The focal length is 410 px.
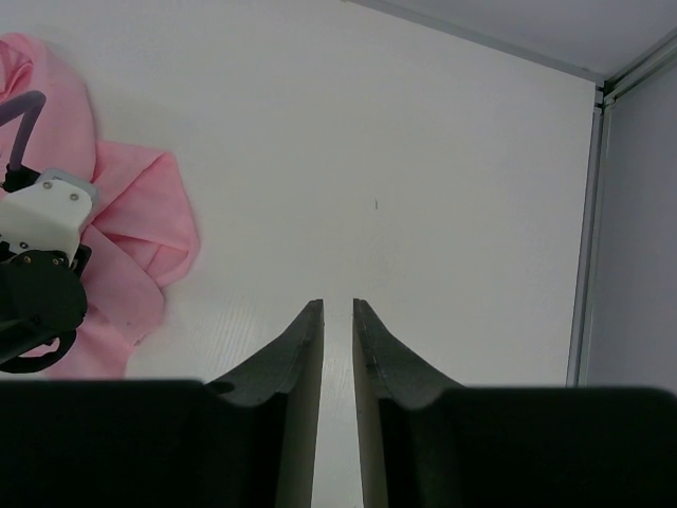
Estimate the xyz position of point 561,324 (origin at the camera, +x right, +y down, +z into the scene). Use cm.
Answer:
(29.7, 8.7, 54.9)

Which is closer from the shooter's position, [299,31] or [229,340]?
[229,340]

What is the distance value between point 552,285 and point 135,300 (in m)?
0.525

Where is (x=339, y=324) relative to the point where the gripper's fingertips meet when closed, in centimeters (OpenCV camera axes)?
(0.1, 5.9, 34.3)

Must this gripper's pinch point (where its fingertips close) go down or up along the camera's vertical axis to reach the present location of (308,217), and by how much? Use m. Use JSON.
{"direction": "up", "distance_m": 0.070}

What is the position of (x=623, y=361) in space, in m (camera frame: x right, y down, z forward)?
(0.367, 0.131, 0.528)

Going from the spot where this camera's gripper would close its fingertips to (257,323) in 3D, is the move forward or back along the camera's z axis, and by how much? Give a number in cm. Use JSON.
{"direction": "forward", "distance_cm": 32.8}

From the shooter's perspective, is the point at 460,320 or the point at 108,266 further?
the point at 460,320

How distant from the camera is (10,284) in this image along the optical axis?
0.768 feet

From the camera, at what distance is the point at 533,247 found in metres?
0.563

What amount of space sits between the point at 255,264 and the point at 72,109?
0.924 feet

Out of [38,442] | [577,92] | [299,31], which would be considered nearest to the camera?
[38,442]

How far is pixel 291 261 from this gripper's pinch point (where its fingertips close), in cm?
35.3

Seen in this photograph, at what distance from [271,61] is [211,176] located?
0.178m

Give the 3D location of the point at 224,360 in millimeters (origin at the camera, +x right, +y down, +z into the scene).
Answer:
(-129, 113, 463)

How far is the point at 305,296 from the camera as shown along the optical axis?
1.615 ft

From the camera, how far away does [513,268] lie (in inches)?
21.67

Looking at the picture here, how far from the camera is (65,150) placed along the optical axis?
0.460 m

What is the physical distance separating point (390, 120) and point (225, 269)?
0.295 meters

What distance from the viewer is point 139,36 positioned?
518mm

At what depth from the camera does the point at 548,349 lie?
0.537 m

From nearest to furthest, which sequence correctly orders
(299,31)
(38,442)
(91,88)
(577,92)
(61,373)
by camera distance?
(38,442)
(61,373)
(91,88)
(299,31)
(577,92)

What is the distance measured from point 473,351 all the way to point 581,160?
336mm

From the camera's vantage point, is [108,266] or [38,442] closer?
[38,442]

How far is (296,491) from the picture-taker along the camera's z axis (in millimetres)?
76

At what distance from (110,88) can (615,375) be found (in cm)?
73.6

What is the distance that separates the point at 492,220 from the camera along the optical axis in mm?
558
